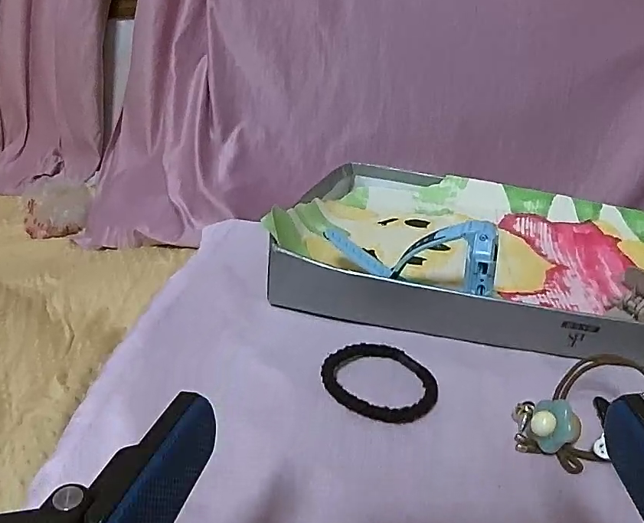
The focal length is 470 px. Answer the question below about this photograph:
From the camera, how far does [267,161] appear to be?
3.174 feet

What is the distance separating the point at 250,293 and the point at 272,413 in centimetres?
10.4

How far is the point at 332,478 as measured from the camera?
167mm

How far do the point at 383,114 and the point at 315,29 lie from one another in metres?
0.24

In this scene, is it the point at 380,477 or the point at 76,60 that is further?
the point at 76,60

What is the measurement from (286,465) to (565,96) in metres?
1.07

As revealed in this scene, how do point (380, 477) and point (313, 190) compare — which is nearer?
point (380, 477)

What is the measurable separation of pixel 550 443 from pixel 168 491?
0.528ft

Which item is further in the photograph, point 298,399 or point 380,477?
point 298,399

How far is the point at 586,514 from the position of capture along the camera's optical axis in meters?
0.15

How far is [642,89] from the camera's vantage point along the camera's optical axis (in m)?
0.90

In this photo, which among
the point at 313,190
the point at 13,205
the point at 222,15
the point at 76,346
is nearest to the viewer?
the point at 313,190

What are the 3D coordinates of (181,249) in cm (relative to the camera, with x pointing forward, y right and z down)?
(82.6, -25.4, -2.2)

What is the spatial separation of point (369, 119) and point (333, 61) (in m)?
0.15

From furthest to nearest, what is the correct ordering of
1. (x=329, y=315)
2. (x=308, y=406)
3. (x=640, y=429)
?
(x=329, y=315)
(x=308, y=406)
(x=640, y=429)

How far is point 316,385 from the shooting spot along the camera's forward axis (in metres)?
0.22

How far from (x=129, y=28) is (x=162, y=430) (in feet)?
4.55

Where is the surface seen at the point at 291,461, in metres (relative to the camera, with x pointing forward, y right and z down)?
(0.174, -0.014, 0.078)

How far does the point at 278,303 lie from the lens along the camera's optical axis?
0.28 meters

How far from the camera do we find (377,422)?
197 mm

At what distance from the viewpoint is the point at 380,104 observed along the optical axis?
99.1 cm

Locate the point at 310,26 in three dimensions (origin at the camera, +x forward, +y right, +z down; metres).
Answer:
(0.938, -0.043, -0.508)

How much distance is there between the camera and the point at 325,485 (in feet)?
0.54
